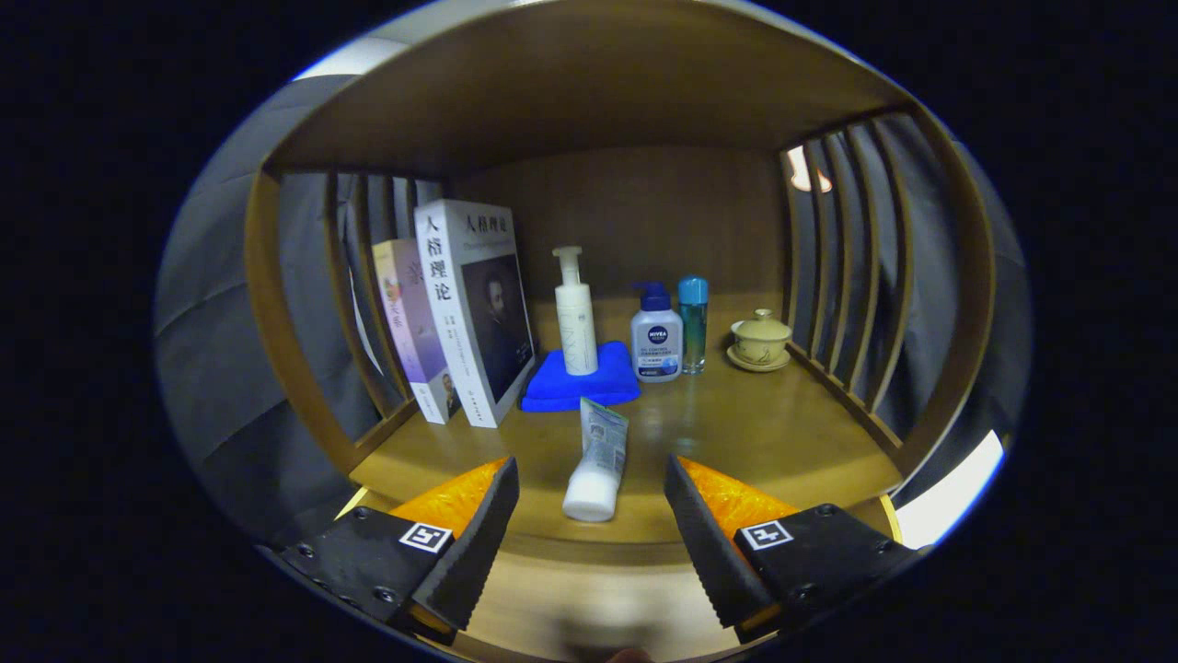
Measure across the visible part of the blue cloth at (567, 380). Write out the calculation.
Physical size ≈ 12.4 cm
Endpoints: (527, 387), (632, 370)
Size in the image = √((632 - 527)² + (387 - 370)²) = 106 px
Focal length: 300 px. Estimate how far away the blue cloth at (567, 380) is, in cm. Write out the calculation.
Distance = focal length × physical size / size in the image = 300 × 12.4 / 106 = 35.1 cm
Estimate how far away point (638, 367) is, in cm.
36.0
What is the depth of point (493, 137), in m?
0.263
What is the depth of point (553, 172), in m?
0.383
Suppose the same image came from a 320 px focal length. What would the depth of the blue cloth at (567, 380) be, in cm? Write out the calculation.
Distance = focal length × physical size / size in the image = 320 × 12.4 / 106 = 37.4 cm
